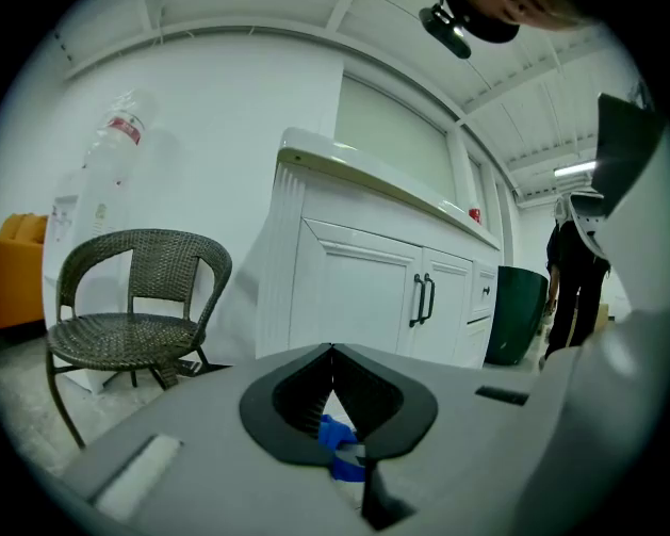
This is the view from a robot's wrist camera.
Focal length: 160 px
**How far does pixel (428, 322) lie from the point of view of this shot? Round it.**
Estimated at 15 inches.

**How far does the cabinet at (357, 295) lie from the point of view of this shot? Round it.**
Estimated at 12 inches.

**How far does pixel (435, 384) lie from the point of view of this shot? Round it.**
Estimated at 2 inches.

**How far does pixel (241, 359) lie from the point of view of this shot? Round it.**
Estimated at 25 inches.

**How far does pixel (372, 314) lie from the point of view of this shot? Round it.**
Estimated at 12 inches.

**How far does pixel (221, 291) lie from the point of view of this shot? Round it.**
Estimated at 14 inches.

